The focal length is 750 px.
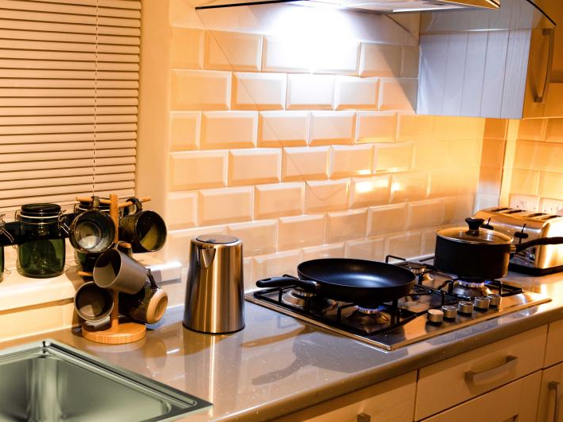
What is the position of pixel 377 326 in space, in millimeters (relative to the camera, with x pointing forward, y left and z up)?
(2027, -259, -312)

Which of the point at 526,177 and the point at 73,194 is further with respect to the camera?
the point at 526,177

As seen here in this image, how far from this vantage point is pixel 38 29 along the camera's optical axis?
70.1 inches

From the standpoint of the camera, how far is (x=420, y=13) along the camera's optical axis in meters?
2.73

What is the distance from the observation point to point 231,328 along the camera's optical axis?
195 centimetres

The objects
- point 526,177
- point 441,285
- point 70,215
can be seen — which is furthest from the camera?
point 526,177

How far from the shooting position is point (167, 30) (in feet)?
6.49

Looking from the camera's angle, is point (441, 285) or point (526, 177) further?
point (526, 177)

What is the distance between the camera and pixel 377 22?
8.47 ft

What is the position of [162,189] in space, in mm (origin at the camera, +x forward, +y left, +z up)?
(2059, 325, 58)

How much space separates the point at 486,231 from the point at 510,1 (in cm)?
75

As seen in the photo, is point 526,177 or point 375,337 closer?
point 375,337

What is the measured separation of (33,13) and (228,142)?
661 millimetres

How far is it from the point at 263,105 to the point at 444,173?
101 centimetres

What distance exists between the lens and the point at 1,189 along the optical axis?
1802 millimetres

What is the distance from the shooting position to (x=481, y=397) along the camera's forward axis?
210cm

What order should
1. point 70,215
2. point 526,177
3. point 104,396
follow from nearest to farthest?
point 104,396, point 70,215, point 526,177

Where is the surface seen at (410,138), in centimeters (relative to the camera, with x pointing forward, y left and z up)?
(279, -48, 27)

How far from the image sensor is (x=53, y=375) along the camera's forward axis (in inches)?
67.7

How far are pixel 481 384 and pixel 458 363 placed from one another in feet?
0.46

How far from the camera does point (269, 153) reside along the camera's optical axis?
7.60 feet

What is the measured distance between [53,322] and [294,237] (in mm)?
865

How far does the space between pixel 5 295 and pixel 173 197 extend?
0.54 meters
